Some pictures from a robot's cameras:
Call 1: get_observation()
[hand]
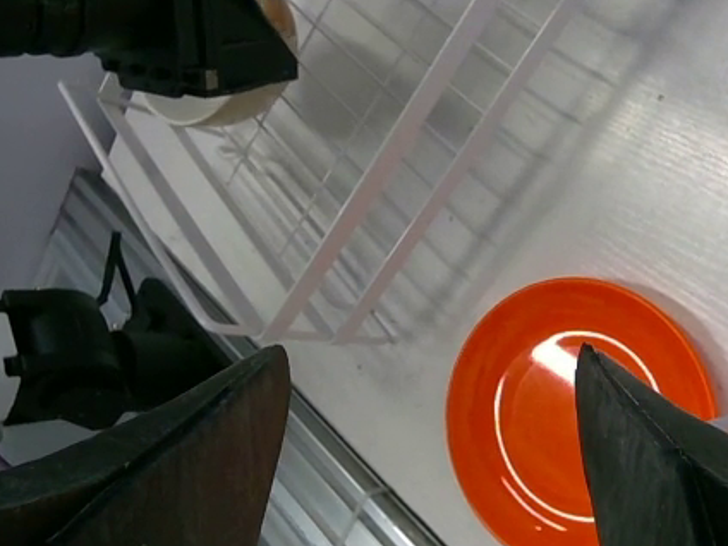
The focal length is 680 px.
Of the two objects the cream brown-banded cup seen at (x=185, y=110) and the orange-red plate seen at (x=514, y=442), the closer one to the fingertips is the orange-red plate.
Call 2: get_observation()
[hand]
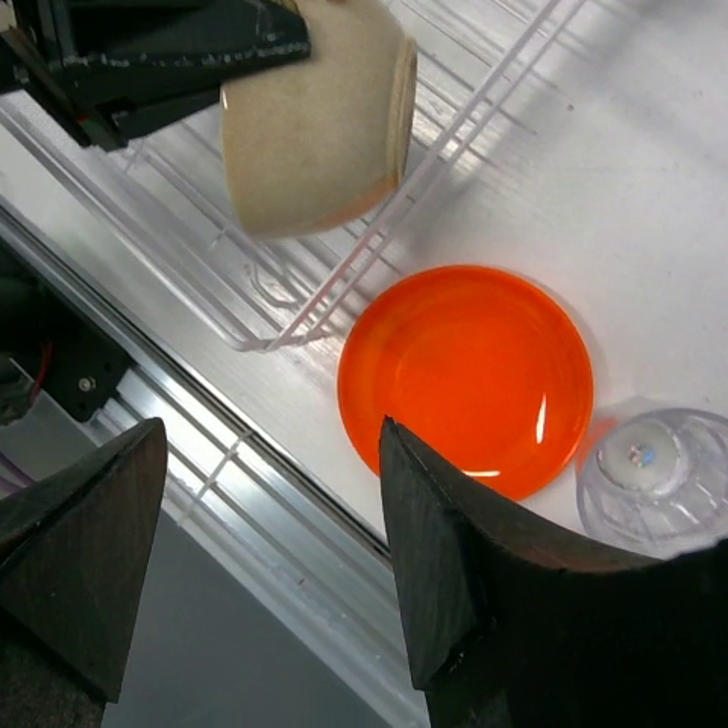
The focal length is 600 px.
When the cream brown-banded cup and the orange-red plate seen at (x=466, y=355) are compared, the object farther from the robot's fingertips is the orange-red plate.
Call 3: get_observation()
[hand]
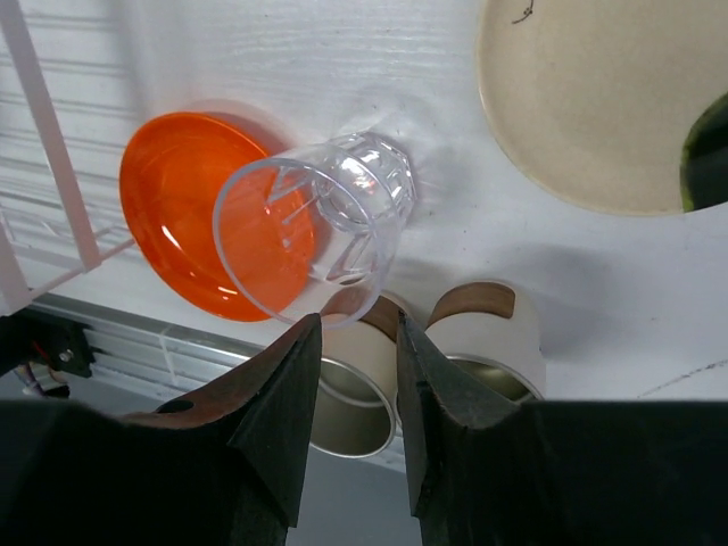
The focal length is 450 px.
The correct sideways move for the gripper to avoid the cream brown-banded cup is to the left.
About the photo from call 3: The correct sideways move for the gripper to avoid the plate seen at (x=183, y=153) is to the right.
